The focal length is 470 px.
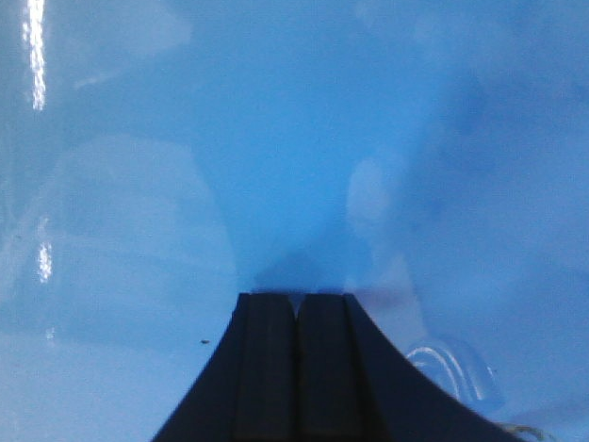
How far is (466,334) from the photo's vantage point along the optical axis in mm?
123

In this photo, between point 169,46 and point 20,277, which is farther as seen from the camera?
point 20,277

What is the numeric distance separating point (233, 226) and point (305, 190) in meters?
0.018

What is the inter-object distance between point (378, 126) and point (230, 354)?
0.179ft

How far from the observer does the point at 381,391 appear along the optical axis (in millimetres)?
73

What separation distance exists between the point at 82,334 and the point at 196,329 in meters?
0.028

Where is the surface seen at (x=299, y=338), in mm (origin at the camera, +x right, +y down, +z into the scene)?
(1, 24, 96)

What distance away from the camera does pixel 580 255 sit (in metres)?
0.113

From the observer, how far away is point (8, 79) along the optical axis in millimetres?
88

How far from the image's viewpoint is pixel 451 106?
9.5 cm

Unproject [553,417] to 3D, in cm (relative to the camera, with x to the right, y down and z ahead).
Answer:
(7.2, 5.5, 13.2)

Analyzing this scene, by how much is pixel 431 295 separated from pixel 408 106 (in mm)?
49

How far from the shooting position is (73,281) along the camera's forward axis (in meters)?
0.111

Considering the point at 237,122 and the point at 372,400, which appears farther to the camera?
the point at 237,122

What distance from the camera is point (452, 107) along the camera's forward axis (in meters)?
0.095

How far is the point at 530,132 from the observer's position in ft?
0.323

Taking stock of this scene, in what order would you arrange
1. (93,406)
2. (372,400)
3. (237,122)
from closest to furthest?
(372,400), (237,122), (93,406)

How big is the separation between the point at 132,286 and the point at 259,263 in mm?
31

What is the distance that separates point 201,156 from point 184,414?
1.96 inches

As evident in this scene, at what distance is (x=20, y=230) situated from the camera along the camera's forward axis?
0.103 meters

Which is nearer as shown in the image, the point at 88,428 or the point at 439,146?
the point at 439,146

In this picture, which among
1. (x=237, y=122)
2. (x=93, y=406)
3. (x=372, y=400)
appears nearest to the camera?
(x=372, y=400)

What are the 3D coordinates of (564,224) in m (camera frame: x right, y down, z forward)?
(0.063, 0.001, 0.109)
